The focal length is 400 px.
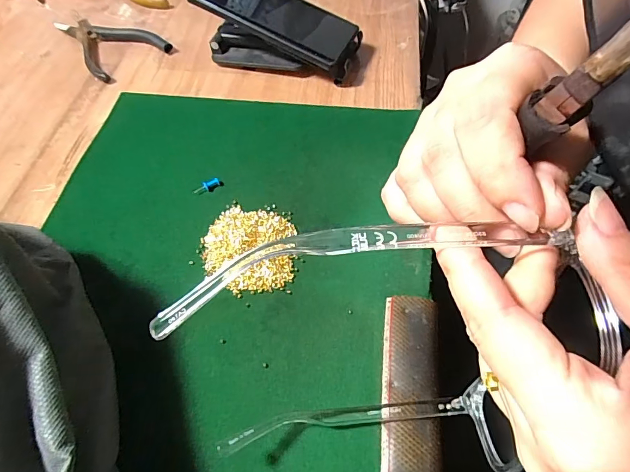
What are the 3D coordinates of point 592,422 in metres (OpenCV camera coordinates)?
(0.069, 0.046, 0.099)

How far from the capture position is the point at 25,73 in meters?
0.448

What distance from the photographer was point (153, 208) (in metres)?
0.342

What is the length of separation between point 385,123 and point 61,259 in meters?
0.288

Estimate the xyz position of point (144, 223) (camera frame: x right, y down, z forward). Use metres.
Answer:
(-0.142, -0.010, 0.334)

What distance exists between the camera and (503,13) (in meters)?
1.162

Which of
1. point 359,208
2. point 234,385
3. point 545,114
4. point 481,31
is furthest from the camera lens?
point 481,31

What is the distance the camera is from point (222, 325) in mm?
282

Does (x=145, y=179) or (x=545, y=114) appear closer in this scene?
(x=545, y=114)

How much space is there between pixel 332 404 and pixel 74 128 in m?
0.356

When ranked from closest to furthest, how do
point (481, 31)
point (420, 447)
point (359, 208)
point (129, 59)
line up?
point (420, 447), point (359, 208), point (129, 59), point (481, 31)

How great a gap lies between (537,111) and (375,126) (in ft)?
0.859

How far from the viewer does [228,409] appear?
0.819ft

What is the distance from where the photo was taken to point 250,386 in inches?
10.17

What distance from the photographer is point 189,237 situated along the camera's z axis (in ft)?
1.053

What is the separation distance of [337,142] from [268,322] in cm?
17.7

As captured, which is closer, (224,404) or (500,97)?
(500,97)

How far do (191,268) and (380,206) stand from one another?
0.158 meters

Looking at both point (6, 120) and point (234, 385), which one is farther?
point (6, 120)

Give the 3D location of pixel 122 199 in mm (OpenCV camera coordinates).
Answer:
(-167, -32, 349)

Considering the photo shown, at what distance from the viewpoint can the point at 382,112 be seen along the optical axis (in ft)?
1.278

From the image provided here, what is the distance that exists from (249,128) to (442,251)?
11.49 inches

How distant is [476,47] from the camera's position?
4.000 feet
